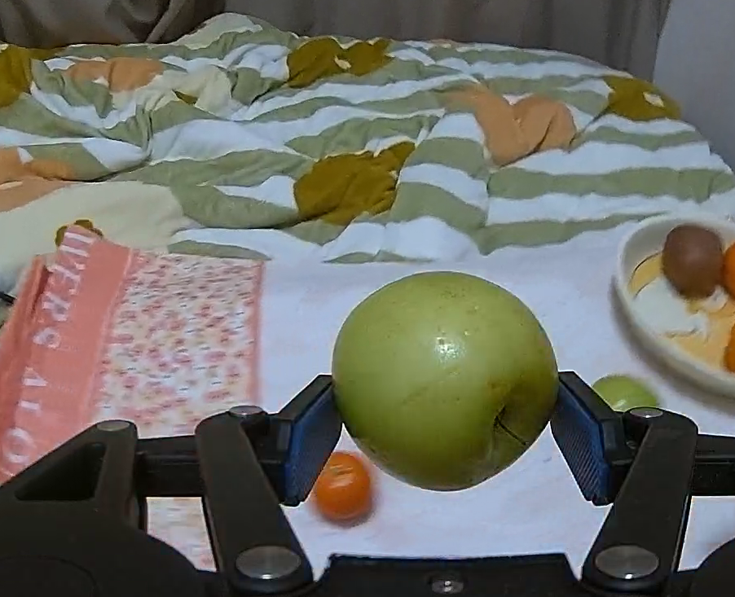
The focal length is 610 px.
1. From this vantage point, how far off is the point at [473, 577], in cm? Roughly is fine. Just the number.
6
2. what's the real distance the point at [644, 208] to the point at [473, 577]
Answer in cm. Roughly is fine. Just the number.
90
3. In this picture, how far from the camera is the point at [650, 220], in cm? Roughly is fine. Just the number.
46
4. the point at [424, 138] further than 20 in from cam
Yes
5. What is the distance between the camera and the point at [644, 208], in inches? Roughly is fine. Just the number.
33
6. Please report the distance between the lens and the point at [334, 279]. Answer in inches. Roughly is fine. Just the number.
18
